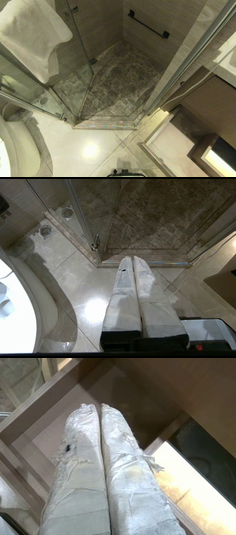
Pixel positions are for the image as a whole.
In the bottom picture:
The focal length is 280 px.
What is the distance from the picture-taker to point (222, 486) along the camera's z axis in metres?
0.842

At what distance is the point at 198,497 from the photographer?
0.828 metres

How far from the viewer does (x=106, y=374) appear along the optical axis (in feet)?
2.600

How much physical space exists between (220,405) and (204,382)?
0.050 meters

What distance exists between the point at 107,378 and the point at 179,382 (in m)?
0.313

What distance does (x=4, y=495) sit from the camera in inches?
37.55

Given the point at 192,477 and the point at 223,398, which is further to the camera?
the point at 192,477

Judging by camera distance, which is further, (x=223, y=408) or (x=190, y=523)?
(x=190, y=523)

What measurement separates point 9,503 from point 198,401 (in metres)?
0.737

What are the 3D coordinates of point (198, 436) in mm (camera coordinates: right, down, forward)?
(232, -33, 853)

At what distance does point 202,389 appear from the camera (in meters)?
0.487

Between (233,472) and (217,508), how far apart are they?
0.115 meters

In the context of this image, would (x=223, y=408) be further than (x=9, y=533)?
No

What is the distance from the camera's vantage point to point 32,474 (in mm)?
617

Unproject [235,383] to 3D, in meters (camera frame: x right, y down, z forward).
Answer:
(0.165, -0.091, 0.417)

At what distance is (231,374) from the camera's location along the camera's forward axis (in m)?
0.408

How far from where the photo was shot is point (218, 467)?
849 millimetres

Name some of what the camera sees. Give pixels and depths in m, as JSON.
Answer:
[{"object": "open drawer", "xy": [38, 419], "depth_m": 0.746}]
